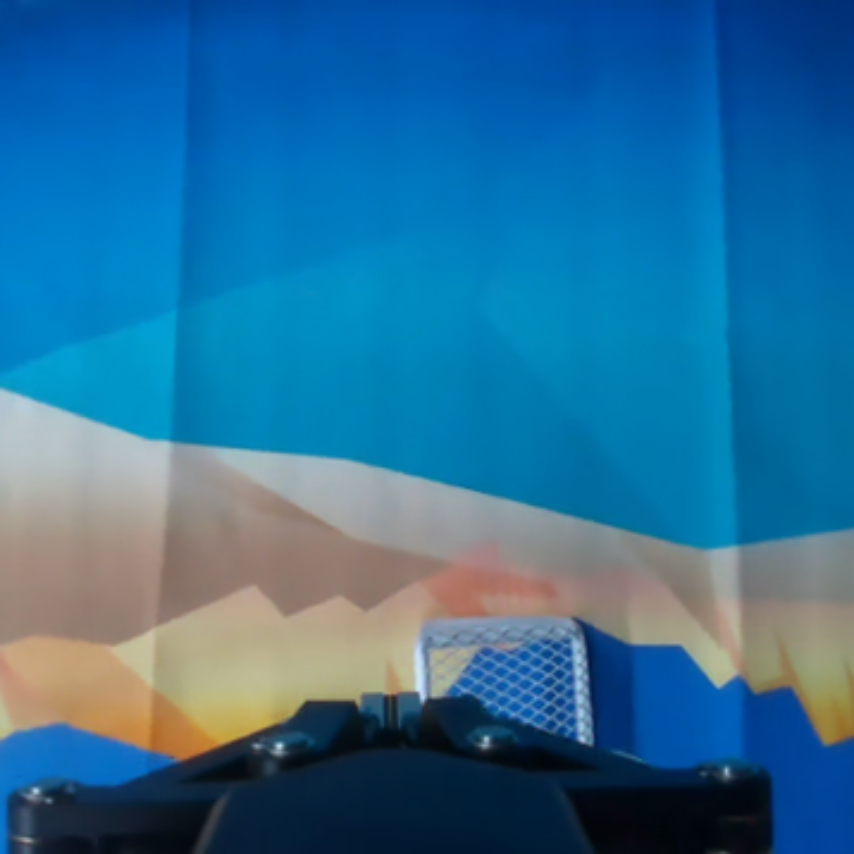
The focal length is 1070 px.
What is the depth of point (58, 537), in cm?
40.8
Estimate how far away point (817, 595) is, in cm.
40.5
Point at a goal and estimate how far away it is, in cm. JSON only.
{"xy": [504, 673], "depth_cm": 40.0}
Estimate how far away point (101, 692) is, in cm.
39.9
